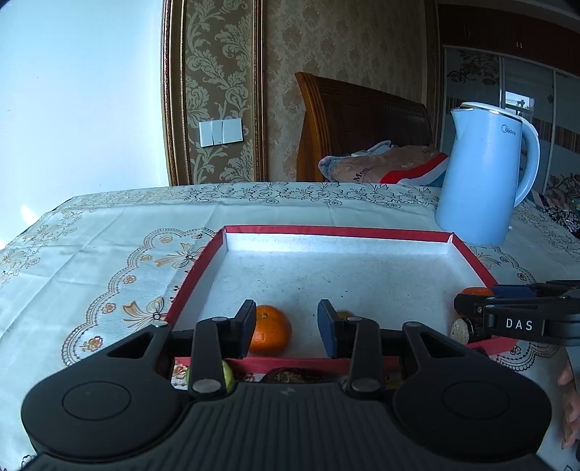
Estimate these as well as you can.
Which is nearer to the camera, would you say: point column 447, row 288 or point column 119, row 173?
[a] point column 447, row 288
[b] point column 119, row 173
[a]
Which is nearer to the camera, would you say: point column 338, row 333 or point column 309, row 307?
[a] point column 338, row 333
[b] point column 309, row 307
[a]
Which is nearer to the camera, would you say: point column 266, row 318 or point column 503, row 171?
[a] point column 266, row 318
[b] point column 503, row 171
[a]
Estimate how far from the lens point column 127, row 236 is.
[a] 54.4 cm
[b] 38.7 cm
[b]
